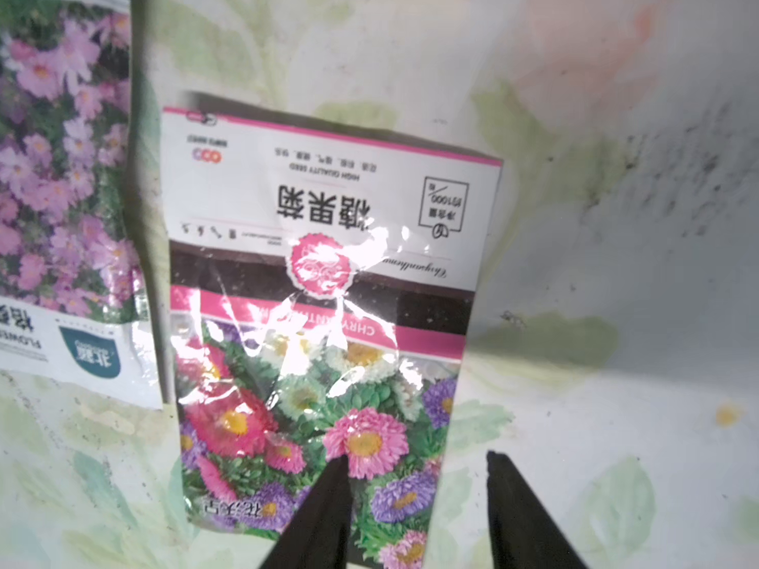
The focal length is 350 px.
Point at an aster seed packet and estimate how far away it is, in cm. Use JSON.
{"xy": [328, 233], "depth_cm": 12.4}
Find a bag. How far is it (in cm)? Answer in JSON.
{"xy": [31, 273], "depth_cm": 13.7}
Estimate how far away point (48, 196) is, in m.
0.130
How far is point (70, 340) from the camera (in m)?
0.145
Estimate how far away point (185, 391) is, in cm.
14.7
